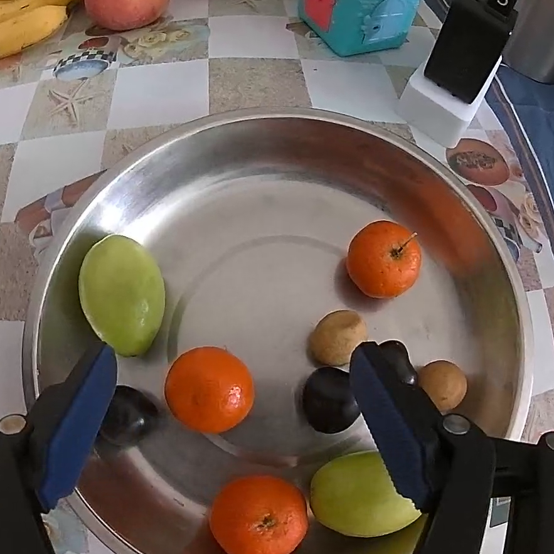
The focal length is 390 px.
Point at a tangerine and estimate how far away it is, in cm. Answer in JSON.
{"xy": [209, 388], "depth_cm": 14.0}
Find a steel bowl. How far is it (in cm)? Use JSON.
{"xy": [466, 202], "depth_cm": 16.8}
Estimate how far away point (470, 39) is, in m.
0.160
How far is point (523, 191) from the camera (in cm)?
20.5
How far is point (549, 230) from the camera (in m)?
0.193
